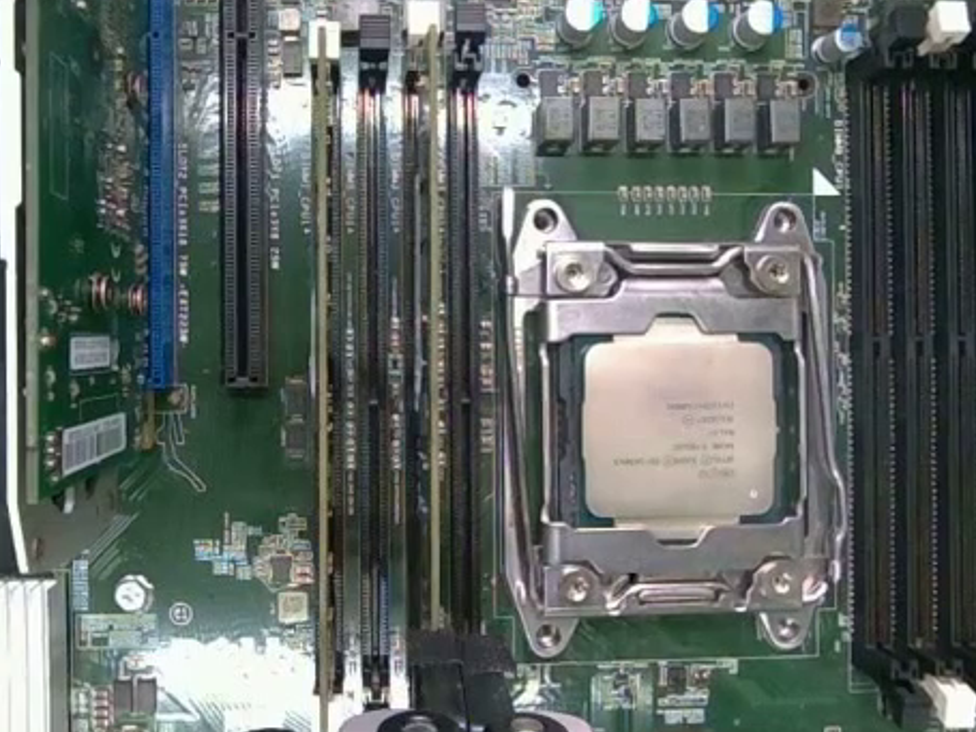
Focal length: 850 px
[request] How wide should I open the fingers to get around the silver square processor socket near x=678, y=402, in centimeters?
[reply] Approx. 4.4 centimeters
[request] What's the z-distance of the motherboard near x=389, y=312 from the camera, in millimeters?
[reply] Approx. 190 millimeters
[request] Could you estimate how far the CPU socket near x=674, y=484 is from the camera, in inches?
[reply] Approx. 7.4 inches
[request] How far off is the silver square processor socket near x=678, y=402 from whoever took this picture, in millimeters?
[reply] Approx. 188 millimeters
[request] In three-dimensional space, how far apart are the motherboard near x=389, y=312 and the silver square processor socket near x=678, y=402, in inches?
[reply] Approx. 2.6 inches
